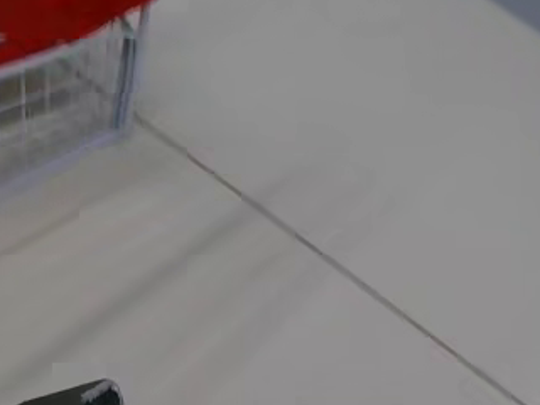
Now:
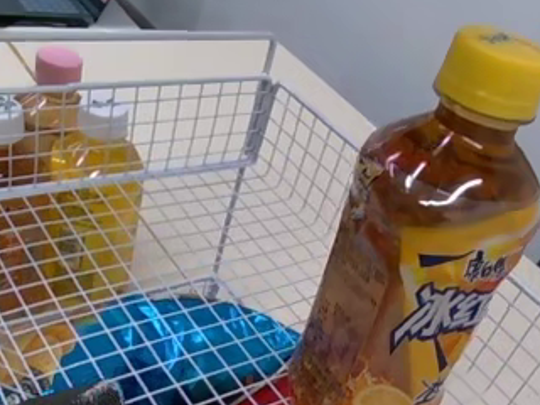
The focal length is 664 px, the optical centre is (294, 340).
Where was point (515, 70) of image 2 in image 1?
out of view
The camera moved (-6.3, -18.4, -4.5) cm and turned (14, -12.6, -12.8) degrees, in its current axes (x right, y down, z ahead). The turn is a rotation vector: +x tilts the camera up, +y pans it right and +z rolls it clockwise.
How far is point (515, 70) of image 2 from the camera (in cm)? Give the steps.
In image 1: out of view, so can't triangulate
Depth ≈ 18.0 cm
